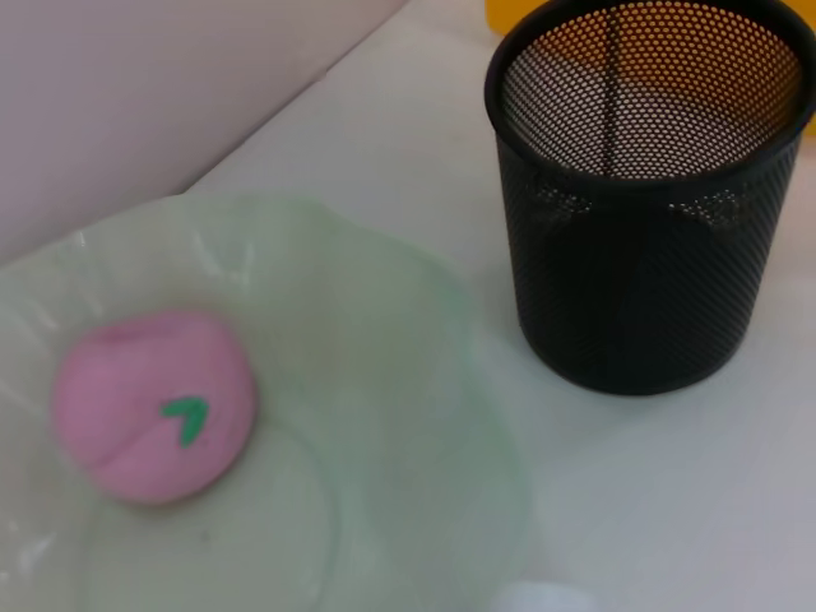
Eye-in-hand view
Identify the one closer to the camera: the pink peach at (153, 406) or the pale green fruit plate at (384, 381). The pink peach.
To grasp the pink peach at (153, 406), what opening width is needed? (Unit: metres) 0.064 metres.
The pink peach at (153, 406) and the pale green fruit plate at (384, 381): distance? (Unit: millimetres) 81 millimetres.
